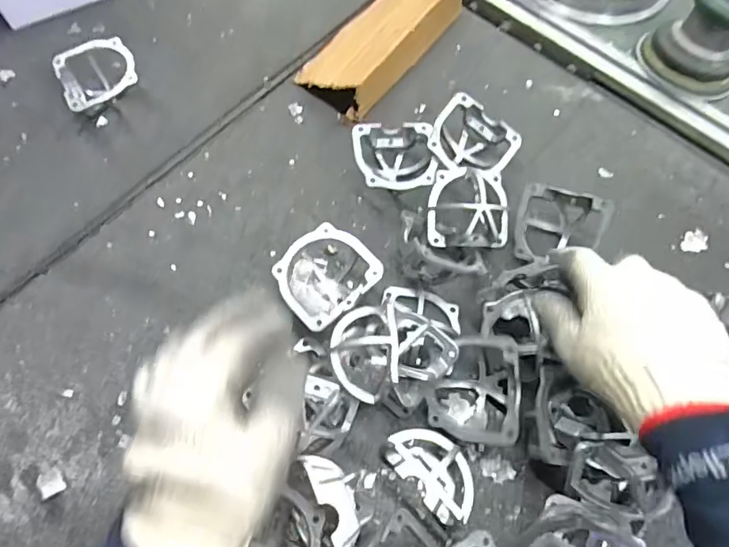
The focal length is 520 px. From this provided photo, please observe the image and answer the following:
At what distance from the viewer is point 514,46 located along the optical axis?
62.9 cm

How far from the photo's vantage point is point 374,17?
24.28 inches

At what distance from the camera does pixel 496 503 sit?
433 mm

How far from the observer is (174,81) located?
0.611 m

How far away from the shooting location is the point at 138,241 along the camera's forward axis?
0.535 meters

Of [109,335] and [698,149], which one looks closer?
[109,335]

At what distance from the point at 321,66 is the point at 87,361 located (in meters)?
0.394

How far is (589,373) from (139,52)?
603 mm

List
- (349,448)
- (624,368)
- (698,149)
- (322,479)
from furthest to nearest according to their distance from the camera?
(698,149)
(349,448)
(322,479)
(624,368)

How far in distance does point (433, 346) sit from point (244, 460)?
20.2cm

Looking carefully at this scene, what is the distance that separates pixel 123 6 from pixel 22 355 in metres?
0.444

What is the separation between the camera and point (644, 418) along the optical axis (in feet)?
1.017

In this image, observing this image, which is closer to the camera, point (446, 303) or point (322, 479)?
point (322, 479)

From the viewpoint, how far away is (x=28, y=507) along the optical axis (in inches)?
17.32

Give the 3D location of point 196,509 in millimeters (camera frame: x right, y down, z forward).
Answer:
(-93, 131, 294)

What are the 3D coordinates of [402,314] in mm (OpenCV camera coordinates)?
(32, 35, 444)

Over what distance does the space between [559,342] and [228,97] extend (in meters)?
0.447

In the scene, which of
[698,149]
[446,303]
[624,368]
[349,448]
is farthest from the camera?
[698,149]

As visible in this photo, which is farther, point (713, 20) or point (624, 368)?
point (713, 20)

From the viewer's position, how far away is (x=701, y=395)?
309 millimetres

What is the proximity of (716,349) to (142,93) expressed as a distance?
2.004 ft

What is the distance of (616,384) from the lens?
331 mm

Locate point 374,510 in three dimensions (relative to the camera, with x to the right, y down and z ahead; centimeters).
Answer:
(0.8, 19.4, 43.2)
